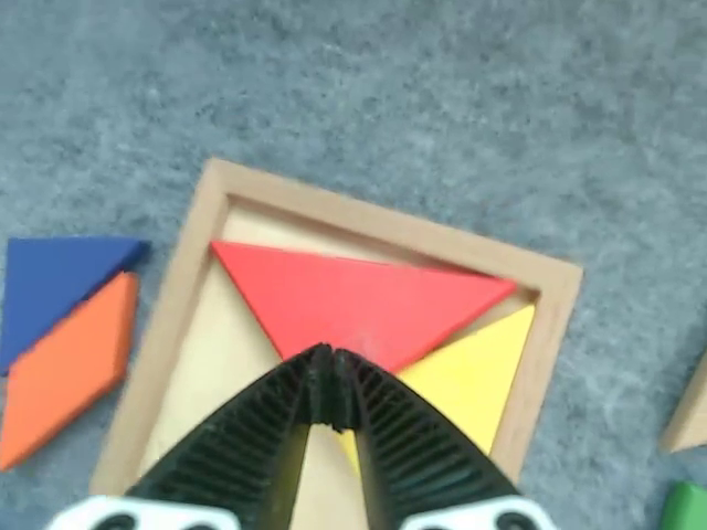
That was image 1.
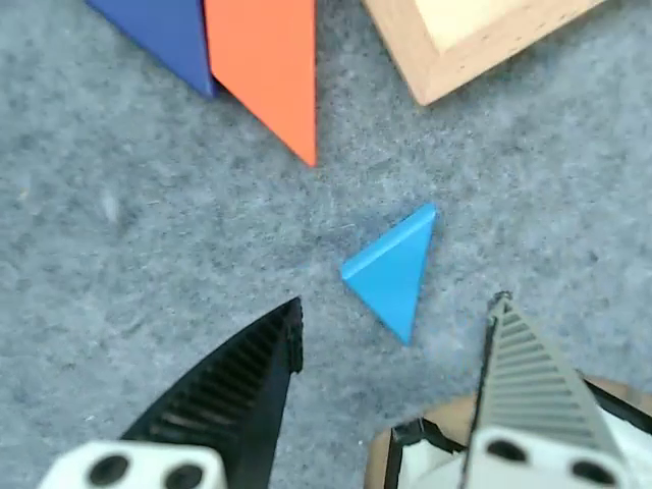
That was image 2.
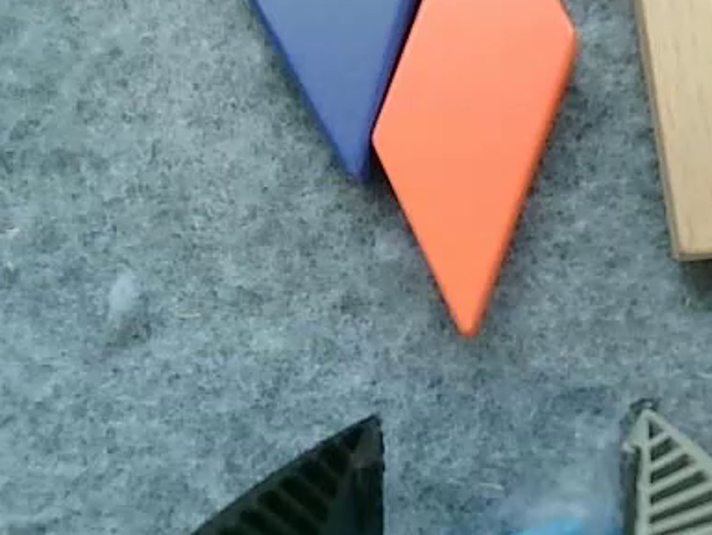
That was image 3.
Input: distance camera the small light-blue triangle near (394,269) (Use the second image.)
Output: 0.141 m.
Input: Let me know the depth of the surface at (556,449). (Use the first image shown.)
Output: Its depth is about 0.147 m.
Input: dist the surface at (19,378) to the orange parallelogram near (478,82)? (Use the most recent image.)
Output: Somewhere around 0.091 m.
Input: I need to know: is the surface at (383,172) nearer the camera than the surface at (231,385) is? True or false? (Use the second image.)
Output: False
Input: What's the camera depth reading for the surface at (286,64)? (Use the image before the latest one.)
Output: 0.115 m or so.
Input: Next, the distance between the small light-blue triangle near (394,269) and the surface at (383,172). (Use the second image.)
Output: I get 0.030 m.
